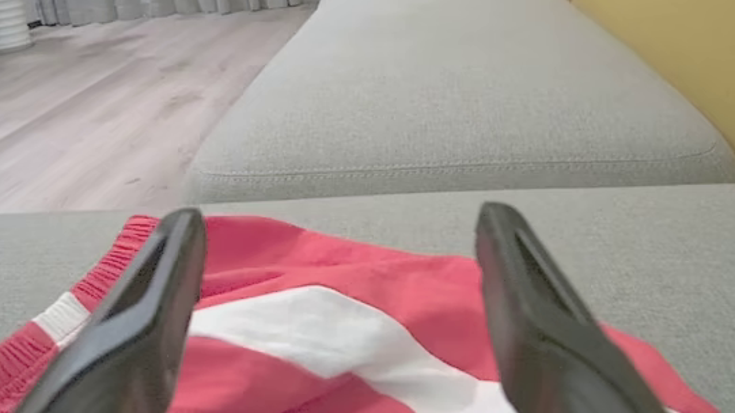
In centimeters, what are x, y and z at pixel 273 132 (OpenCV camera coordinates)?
(-9.9, -7.8, 70.0)

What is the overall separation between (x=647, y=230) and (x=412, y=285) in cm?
20.1

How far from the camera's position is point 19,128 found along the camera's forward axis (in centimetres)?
201.2

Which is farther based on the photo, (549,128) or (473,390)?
(549,128)

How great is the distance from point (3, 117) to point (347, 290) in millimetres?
2256

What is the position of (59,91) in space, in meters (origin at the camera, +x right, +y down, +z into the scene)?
(-1.138, -0.423, 2.391)

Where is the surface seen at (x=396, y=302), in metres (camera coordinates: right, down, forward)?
(0.011, 0.037, 0.262)

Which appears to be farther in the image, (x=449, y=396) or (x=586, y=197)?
(x=586, y=197)

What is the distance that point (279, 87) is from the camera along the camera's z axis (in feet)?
2.765

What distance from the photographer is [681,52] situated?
838mm

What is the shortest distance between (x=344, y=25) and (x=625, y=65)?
1.624 ft

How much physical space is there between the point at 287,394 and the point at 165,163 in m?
1.513

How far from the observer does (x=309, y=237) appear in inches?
13.38

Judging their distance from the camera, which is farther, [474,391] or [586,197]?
[586,197]

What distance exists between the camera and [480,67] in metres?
0.804

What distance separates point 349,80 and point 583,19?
0.499 m

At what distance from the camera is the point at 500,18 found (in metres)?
1.066

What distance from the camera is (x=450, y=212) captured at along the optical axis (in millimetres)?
449

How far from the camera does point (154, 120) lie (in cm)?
197.2

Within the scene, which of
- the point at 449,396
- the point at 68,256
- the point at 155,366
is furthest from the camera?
the point at 68,256

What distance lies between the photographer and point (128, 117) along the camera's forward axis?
2.024 metres

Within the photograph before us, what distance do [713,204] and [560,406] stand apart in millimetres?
424

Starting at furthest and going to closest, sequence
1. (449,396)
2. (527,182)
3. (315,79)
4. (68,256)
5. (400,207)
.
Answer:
1. (315,79)
2. (527,182)
3. (400,207)
4. (68,256)
5. (449,396)
